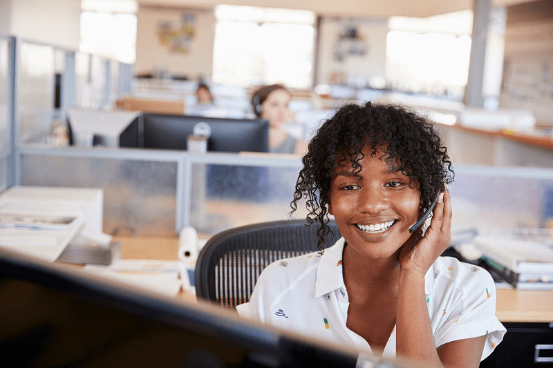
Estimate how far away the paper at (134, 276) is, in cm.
160.5
